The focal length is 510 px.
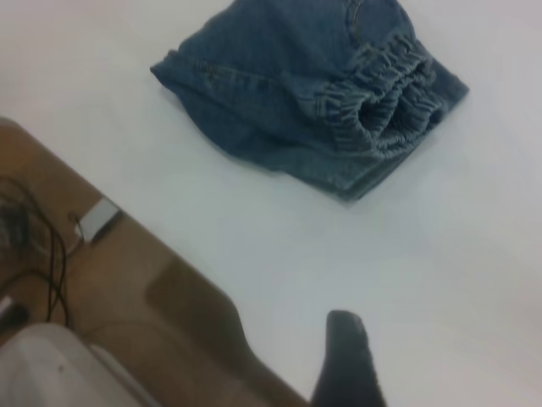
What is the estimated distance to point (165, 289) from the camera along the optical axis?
1.391 meters

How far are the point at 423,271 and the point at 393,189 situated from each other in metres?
0.085

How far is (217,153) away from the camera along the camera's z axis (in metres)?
0.523

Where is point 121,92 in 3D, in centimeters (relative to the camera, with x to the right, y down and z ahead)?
(-15.8, -12.6, 56.4)

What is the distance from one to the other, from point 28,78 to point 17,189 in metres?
1.067

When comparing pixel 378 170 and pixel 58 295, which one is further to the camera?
pixel 58 295

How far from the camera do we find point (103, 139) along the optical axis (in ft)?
1.771

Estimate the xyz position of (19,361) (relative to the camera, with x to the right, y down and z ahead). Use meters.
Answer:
(-0.356, 0.221, 0.751)

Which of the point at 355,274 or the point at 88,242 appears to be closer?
the point at 355,274

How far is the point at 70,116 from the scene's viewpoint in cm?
55.5

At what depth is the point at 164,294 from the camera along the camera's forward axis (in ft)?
4.546

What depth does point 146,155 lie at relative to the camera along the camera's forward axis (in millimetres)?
529

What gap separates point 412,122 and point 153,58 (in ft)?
0.963

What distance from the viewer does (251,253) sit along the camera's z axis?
1.572 feet

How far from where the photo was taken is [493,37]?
574 millimetres

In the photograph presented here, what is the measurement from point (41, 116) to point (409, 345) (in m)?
0.437

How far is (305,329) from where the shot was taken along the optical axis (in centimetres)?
44.8

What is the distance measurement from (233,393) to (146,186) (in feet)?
2.954

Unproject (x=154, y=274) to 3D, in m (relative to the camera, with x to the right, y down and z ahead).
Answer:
(-0.306, 0.180, 1.410)

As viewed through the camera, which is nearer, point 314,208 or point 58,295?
point 314,208

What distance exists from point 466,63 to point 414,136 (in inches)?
5.68
